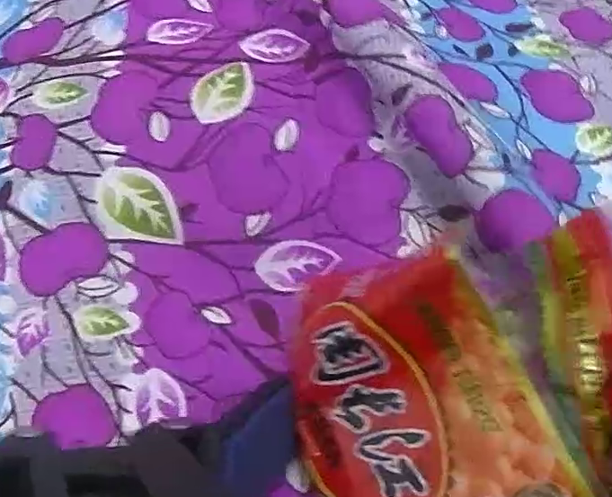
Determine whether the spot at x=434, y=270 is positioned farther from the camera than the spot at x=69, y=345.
Nope.
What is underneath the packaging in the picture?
The packaging is over a cloth printed with leaves and branches.
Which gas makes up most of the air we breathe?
Nitrogen
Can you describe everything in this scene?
A patterned cloth in purple, grey and blue, printed with leaves, branches and rounded fruit-like shapes, fills most of the view. Shiny red packaging with large dark characters outlined in white is at the lower right, with more red and yellow-green packaging at the right edge. Dark parts, probably of the gripper, show along the bottom left.
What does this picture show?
It shows shiny printed food packaging over a colourful patterned cloth, with part of a dark gripper in view.
